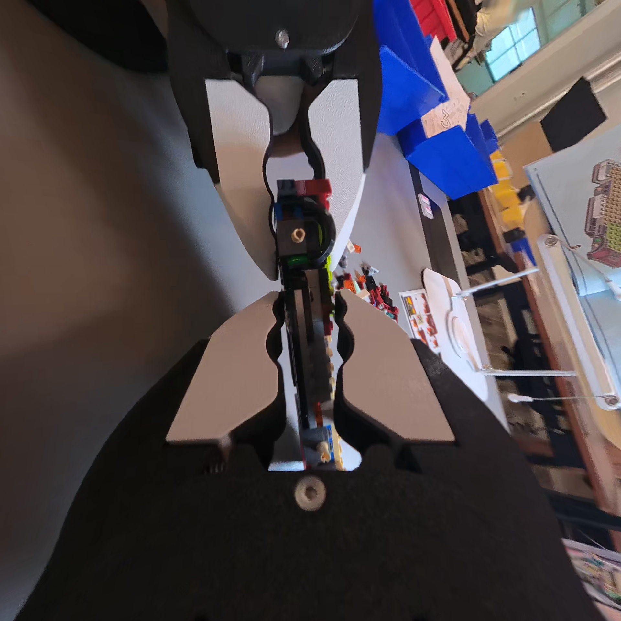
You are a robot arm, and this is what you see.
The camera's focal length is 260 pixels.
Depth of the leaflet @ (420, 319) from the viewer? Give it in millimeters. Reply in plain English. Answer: 382 mm or so.
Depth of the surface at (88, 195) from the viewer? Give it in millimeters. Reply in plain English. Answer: 145 mm or so.
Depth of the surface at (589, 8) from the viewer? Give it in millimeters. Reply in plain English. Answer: 3532 mm or so.
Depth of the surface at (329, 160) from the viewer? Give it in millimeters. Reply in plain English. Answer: 132 mm or so.
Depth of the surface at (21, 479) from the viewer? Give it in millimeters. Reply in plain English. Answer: 105 mm or so.
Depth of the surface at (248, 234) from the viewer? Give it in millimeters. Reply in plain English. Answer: 135 mm or so.
